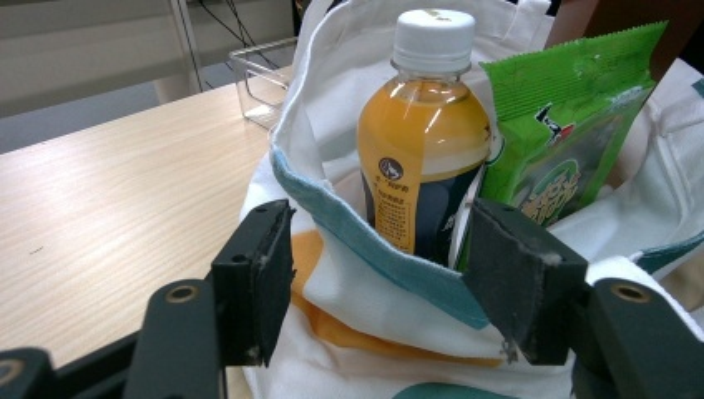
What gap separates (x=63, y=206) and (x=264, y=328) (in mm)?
335

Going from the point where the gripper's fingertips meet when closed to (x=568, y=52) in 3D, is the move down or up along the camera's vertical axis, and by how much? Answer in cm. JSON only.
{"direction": "up", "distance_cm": 6.8}

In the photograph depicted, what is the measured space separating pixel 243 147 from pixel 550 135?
0.322 meters

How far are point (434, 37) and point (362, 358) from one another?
0.159 metres

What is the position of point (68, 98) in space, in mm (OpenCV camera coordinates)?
(-1003, -357, 1266)

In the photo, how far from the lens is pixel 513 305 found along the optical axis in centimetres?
7.9

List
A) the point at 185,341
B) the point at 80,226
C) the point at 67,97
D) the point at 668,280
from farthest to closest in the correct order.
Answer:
the point at 67,97, the point at 80,226, the point at 668,280, the point at 185,341

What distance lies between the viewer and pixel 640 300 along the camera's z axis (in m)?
0.061

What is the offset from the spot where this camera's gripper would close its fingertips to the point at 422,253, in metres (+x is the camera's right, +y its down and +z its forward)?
(0.025, 0.019, 0.065)

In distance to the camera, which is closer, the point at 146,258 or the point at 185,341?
the point at 185,341

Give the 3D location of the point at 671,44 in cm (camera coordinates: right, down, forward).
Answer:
(15.5, -7.5, 17.4)

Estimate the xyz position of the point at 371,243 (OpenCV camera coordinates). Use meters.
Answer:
(0.007, 0.016, 0.131)

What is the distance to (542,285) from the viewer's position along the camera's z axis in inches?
2.73

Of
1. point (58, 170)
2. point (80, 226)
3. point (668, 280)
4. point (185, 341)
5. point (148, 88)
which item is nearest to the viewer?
point (185, 341)

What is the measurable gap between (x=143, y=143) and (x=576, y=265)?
44.1 centimetres

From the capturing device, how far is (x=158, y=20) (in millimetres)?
1364

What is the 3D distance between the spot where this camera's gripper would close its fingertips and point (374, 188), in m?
0.059

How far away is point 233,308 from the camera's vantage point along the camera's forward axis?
0.072m

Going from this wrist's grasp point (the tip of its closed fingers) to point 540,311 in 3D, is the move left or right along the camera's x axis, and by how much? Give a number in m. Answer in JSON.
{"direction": "right", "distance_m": 0.027}

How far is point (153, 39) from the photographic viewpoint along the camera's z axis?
1378 mm

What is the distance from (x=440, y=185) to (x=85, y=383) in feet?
0.431

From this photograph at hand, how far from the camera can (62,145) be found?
0.401 metres

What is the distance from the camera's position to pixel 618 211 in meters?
0.208

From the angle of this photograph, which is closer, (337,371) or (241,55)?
(337,371)

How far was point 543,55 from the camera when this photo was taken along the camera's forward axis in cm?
14.2

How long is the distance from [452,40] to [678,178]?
161 mm

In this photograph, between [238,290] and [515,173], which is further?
[515,173]
